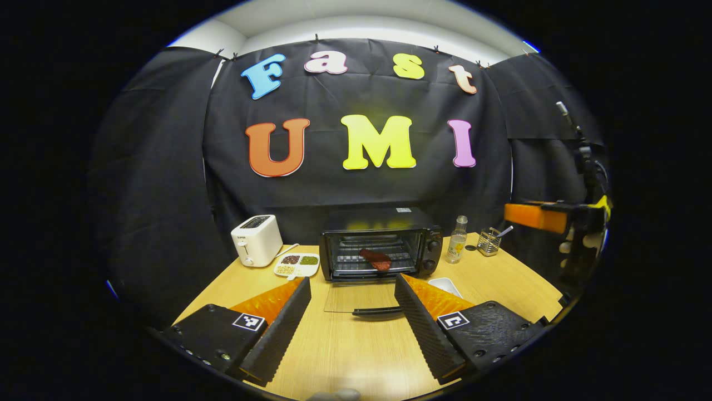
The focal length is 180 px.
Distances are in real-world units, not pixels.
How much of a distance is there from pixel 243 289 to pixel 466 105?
138.8 centimetres

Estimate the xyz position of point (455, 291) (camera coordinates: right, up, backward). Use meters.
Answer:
(0.264, -0.256, -0.355)

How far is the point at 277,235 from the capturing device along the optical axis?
2.333ft

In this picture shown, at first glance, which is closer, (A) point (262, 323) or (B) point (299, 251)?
(A) point (262, 323)

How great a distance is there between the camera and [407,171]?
0.81 meters

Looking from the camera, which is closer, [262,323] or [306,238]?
[262,323]

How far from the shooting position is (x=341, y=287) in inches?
19.03

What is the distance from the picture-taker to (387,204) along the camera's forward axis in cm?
80.8

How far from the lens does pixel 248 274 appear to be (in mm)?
511

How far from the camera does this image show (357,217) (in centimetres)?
56.5

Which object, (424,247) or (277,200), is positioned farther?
(277,200)

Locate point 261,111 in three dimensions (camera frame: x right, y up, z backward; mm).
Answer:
(-456, 518, -673)

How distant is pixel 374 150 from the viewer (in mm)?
791

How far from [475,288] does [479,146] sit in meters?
0.82

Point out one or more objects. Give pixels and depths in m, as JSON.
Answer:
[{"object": "open oven", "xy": [380, 244], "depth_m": 0.628}]

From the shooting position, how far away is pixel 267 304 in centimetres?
8.9

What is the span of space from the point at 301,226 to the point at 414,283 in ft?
2.43

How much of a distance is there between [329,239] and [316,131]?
573 millimetres
